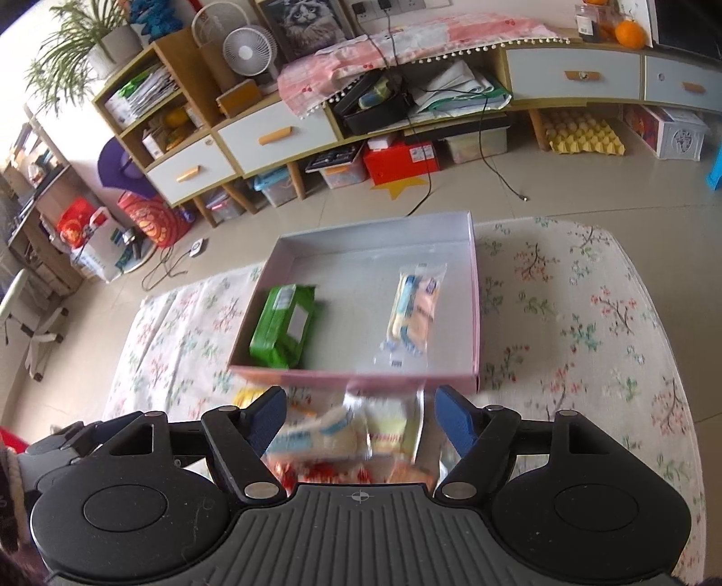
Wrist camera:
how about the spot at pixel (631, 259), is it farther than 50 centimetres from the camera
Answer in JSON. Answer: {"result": true}
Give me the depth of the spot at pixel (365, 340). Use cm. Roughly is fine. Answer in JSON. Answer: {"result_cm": 36}
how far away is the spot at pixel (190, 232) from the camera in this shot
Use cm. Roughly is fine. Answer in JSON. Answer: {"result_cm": 140}
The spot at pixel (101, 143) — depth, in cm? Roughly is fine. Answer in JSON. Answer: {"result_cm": 113}
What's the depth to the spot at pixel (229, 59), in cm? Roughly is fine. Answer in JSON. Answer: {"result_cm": 82}
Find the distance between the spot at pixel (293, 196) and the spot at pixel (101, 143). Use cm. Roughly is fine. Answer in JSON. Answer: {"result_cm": 111}
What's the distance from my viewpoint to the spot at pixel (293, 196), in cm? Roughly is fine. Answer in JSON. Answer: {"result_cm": 121}
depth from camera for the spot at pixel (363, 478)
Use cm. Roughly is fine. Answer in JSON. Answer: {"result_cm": 27}
